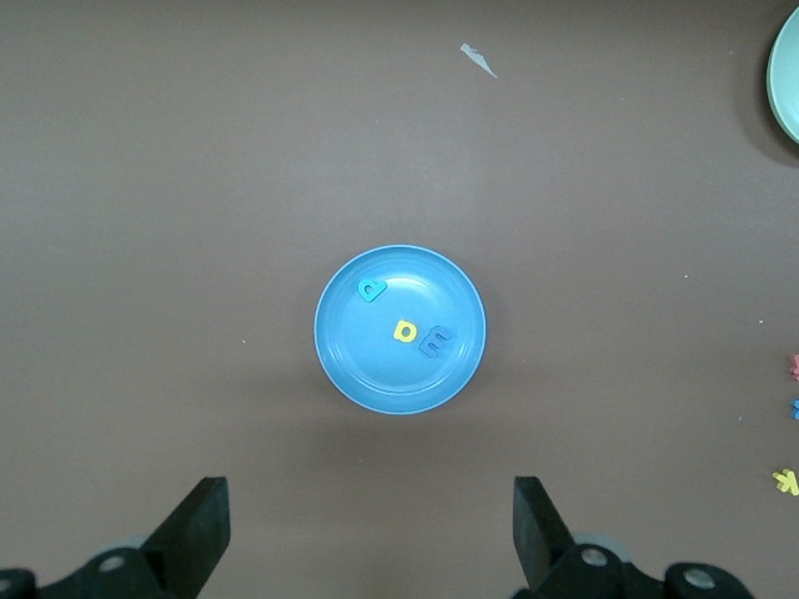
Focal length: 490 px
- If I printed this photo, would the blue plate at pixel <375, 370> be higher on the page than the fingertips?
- Yes
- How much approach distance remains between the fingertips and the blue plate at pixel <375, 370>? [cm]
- 41 cm
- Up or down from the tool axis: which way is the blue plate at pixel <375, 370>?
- Down
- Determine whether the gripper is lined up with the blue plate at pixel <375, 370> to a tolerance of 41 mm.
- No
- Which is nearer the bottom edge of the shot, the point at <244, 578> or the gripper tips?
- The point at <244, 578>
